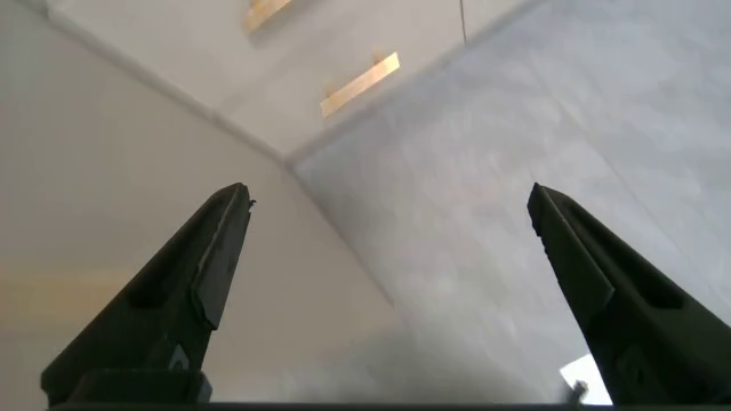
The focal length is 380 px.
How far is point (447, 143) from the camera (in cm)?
76.3
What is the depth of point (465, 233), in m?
0.715
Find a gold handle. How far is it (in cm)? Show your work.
Location: (386, 66)
Endpoints: (321, 110), (398, 58)
Span in pixels = sqrt((398 - 321)^2 + (110 - 58)^2) = 93 px
Physical span: about 15.6 cm
Depth = focal length * physical span / span in pixels = 380 * 15.6 / 93 = 63.7 cm
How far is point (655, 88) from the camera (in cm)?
65.4
